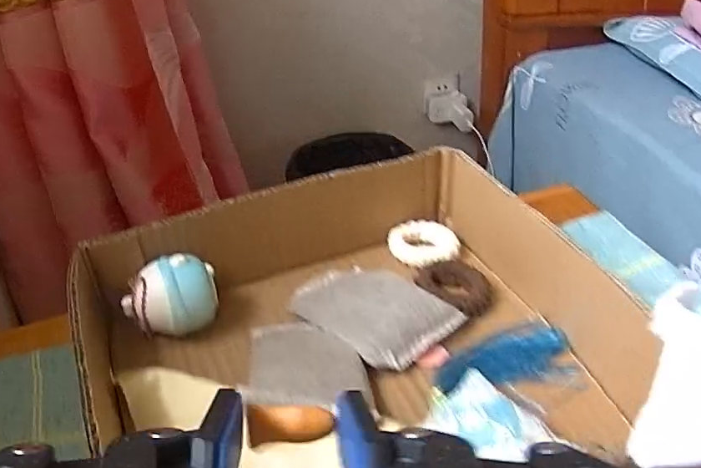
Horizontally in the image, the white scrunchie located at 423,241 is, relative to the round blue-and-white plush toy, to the right.
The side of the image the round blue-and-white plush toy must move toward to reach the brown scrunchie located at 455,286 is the right.
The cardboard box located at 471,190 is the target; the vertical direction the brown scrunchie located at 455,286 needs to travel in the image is up.
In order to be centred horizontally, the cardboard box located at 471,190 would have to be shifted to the left.
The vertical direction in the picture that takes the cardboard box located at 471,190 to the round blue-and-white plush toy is down.
